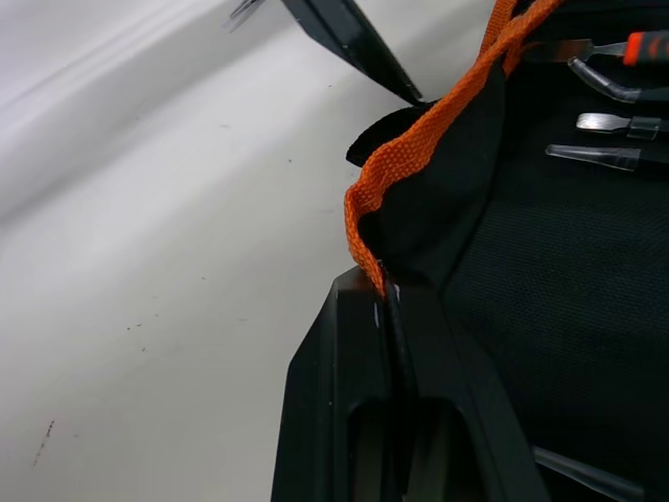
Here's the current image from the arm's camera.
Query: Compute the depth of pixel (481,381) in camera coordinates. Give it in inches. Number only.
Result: 2.4
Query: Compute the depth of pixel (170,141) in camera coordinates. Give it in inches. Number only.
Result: 8.4
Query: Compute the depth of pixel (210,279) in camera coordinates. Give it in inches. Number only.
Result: 6.3
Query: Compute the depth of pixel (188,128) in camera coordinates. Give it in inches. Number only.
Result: 8.4
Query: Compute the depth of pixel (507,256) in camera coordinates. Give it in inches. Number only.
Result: 4.4
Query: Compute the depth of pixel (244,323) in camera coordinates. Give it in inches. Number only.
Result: 5.7
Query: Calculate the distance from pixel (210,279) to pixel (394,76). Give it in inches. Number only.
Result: 3.9
